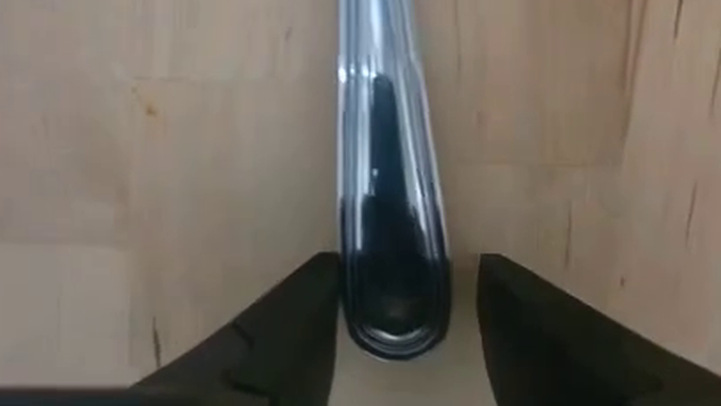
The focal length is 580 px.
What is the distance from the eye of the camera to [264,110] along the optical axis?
8.7 cm

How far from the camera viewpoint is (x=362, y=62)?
8.3cm

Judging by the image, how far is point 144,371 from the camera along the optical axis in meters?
0.096

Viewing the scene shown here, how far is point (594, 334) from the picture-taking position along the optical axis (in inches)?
2.84

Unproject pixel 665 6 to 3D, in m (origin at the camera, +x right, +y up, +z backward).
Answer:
(0.046, 0.029, -0.084)

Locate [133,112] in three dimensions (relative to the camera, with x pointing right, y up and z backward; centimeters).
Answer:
(-3.5, 1.4, -8.8)

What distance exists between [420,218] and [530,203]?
0.059ft

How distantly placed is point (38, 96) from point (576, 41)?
82 mm

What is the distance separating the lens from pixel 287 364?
6.6 centimetres

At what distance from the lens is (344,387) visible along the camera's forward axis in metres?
0.095

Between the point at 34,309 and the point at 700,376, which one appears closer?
the point at 700,376

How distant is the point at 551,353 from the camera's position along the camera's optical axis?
73 mm

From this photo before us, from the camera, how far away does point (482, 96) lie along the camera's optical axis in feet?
0.283

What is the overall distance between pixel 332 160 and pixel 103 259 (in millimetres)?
40

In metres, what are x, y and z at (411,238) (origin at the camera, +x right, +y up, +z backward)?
(0.008, -0.005, -0.087)

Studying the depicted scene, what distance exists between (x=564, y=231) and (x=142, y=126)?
0.068 m

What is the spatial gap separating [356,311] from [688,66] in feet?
0.206

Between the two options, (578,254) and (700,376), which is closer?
(700,376)

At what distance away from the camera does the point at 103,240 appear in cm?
9.2

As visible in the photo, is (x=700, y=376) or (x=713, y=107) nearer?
(x=700, y=376)

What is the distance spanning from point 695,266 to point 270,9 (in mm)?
78
